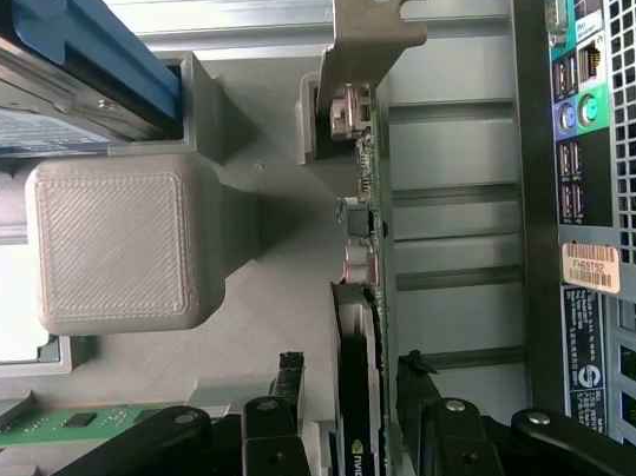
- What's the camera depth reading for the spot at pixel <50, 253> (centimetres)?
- 7.4 centimetres
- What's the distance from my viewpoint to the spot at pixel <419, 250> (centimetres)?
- 22.1 centimetres
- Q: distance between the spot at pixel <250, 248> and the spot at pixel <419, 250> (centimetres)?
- 8.1 centimetres
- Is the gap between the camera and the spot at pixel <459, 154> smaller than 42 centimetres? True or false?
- true
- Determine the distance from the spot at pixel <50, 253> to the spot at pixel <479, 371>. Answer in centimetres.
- 20.1 centimetres
